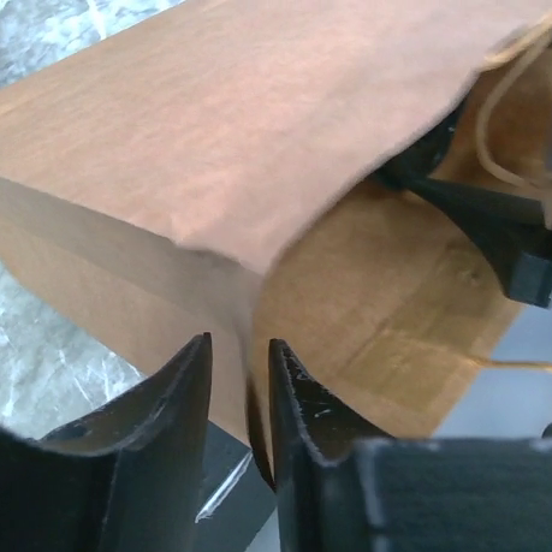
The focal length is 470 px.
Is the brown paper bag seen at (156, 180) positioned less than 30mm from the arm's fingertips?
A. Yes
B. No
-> B
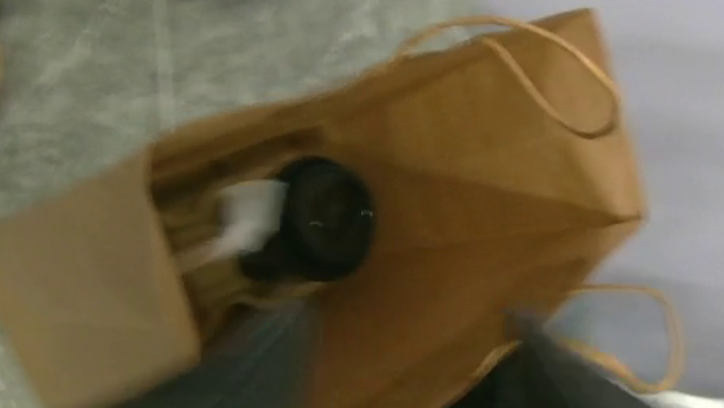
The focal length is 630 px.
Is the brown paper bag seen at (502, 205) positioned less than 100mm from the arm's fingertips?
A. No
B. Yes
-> A
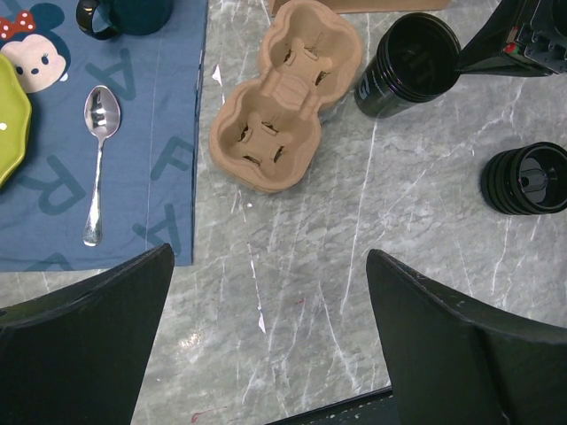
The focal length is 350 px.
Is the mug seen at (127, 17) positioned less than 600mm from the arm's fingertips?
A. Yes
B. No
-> A
